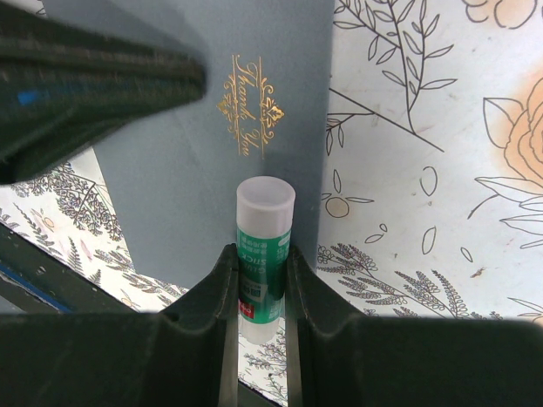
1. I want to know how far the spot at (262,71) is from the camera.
About 4.3 in.
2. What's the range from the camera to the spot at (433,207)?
About 4.6 in.
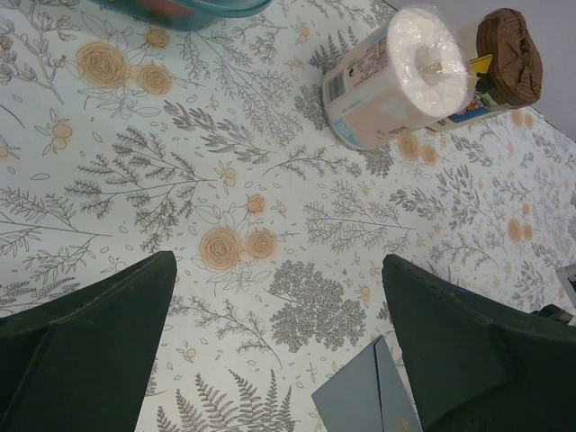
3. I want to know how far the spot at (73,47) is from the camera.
About 11.0 in.
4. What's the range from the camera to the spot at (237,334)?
About 12.7 in.
